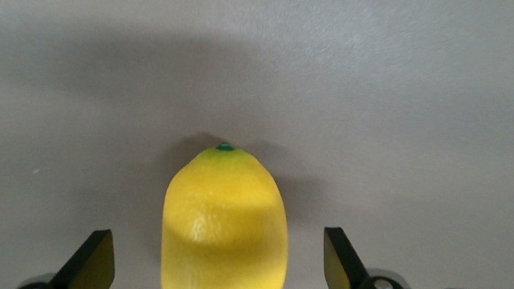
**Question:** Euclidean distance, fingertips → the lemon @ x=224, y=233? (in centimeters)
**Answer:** 1.9

